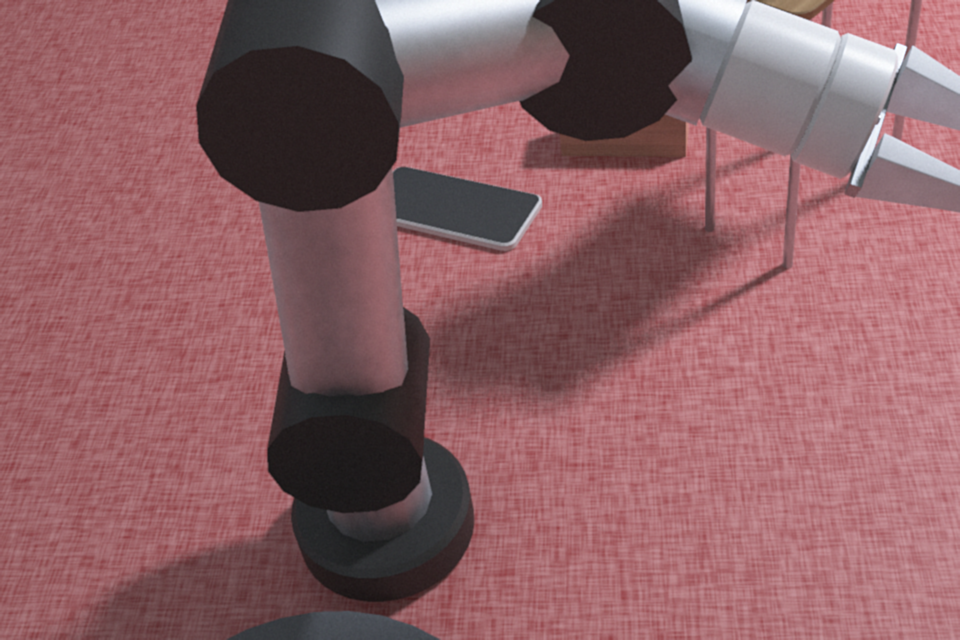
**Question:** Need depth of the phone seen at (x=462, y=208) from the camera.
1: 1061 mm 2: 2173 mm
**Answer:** 1

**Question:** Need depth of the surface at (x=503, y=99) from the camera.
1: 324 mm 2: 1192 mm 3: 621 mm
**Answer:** 3

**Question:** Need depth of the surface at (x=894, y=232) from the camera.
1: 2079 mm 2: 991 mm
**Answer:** 2

